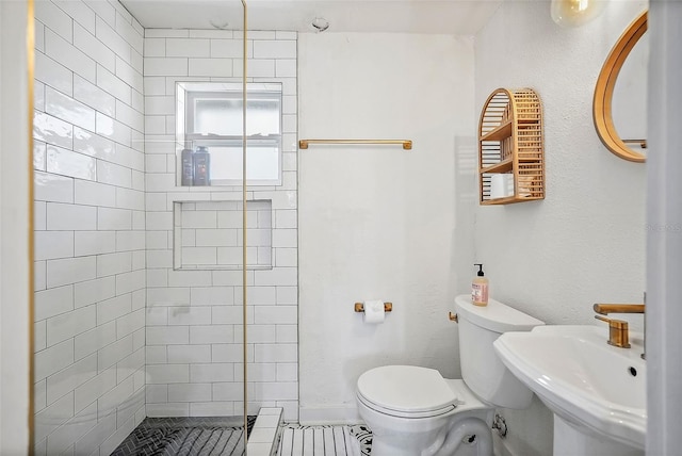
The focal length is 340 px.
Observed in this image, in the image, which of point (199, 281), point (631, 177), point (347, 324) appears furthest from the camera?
point (347, 324)

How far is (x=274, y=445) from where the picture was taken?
1624 mm

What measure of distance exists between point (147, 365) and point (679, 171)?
1528 millimetres

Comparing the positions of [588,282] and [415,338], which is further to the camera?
[415,338]

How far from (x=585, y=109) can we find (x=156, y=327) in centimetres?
172

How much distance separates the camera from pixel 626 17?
3.13ft

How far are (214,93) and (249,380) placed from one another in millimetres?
1480

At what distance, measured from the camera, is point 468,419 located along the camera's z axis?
1.44 m

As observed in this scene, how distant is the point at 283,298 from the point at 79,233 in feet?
3.47

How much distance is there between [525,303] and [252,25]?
193cm

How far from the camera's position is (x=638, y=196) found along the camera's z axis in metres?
0.92

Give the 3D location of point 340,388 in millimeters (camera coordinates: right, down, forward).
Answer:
(-3, 898, 1903)

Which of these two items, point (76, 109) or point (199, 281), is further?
point (199, 281)

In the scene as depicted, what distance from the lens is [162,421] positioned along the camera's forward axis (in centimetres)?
132

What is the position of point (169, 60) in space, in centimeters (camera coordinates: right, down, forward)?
(-71, -70, 142)

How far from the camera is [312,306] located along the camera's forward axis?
191 cm

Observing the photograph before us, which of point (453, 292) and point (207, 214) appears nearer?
point (207, 214)

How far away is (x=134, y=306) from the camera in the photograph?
1251mm

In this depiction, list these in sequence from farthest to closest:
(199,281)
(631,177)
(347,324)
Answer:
1. (347,324)
2. (199,281)
3. (631,177)

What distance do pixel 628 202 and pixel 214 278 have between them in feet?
5.07

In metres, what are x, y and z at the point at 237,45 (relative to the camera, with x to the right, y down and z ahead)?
(-0.51, -0.89, 1.66)

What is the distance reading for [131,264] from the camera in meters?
1.23

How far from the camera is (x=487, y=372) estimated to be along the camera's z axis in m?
1.35
